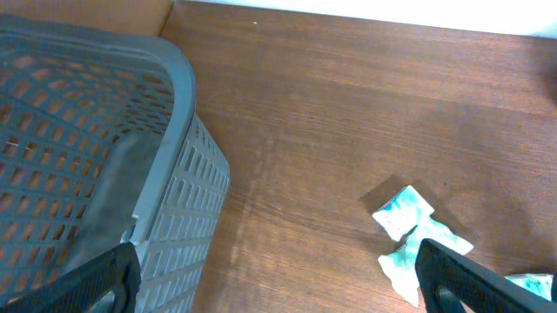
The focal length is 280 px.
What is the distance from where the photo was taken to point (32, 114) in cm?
36.5

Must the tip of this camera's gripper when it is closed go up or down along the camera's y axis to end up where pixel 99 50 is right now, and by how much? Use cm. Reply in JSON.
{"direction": "up", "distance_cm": 14.0}

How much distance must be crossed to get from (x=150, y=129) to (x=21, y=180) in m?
0.196

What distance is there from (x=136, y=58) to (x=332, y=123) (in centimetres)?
33.5

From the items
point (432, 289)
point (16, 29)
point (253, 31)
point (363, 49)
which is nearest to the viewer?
point (432, 289)

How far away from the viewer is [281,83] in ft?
1.790

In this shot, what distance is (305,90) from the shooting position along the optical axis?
53.4 cm

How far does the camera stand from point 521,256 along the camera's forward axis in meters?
0.408

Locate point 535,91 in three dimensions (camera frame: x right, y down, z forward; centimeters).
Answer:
(43.1, -11.1, 47.0)

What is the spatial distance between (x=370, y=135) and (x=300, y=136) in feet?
0.398

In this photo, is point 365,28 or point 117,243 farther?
point 365,28

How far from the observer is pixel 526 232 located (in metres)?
0.416

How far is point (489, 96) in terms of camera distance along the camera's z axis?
480 millimetres

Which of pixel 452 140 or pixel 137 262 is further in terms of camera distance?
pixel 452 140

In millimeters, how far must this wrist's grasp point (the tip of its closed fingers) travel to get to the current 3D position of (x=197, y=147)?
228

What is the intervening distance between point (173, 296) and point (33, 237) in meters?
0.239

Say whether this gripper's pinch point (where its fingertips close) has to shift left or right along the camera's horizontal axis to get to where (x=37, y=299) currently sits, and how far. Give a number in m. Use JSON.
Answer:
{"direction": "left", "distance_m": 0.052}

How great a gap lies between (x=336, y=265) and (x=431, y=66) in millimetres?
390

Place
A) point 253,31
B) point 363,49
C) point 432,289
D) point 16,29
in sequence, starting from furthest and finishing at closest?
1. point 253,31
2. point 363,49
3. point 16,29
4. point 432,289

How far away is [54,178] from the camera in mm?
422

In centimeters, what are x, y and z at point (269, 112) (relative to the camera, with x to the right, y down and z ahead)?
(-1.9, -8.4, 53.3)

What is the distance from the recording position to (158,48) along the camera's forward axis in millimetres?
257

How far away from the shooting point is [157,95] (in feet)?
1.157

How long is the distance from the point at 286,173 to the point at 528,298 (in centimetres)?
43.7

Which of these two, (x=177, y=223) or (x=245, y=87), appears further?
(x=245, y=87)

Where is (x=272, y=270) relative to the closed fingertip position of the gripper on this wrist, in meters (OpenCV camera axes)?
(-0.009, 0.149, 0.358)

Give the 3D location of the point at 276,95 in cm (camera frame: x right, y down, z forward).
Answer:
(-0.6, -11.9, 54.1)
